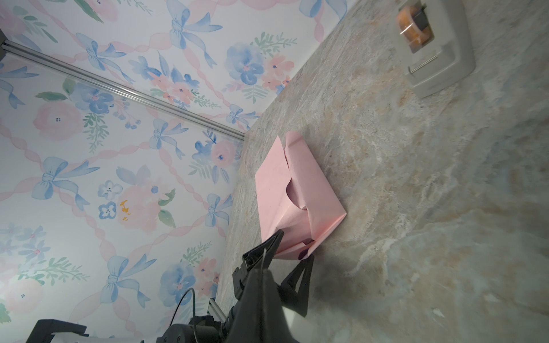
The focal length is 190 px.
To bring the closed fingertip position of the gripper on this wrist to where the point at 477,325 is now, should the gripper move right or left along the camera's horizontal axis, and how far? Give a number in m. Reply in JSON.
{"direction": "right", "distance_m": 0.180}

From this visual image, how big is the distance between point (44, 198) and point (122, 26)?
0.589 meters

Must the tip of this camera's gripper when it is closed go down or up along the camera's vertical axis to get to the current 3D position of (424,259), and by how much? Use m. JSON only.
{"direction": "down", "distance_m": 0.035}

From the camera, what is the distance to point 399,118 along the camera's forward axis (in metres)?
0.264

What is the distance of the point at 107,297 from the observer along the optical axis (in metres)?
0.662

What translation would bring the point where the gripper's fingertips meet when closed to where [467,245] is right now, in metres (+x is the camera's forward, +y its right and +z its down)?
(0.080, 0.190, 0.012)

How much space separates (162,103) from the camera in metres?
0.899

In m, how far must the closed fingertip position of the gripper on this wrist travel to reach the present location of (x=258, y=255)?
0.224

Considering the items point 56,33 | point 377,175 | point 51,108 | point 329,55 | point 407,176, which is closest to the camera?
point 407,176

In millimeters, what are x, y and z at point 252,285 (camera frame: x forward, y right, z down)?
(81, -3, 45)

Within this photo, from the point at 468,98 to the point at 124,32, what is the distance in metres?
0.846

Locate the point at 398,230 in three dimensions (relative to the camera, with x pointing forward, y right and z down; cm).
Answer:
(22.8, 16.5, 6.6)

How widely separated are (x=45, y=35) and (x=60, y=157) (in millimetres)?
394

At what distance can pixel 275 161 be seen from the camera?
0.398 metres

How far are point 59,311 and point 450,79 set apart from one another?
1.059 metres

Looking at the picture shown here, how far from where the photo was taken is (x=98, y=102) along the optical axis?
798 millimetres

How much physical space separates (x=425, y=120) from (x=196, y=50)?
661mm

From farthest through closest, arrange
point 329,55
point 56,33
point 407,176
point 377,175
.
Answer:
point 56,33 → point 329,55 → point 377,175 → point 407,176

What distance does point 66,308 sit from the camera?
61.3 cm

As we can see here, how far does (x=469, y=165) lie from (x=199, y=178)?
2.877 feet

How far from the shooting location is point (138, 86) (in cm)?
83.4

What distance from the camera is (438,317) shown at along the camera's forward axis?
17.9 centimetres

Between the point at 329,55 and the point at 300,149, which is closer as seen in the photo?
the point at 300,149

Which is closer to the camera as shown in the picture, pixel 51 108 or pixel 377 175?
pixel 377 175

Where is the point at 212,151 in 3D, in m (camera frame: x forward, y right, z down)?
(0.977, -0.242, -0.094)

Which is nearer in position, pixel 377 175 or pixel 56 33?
pixel 377 175

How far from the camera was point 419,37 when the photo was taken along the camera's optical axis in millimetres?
223
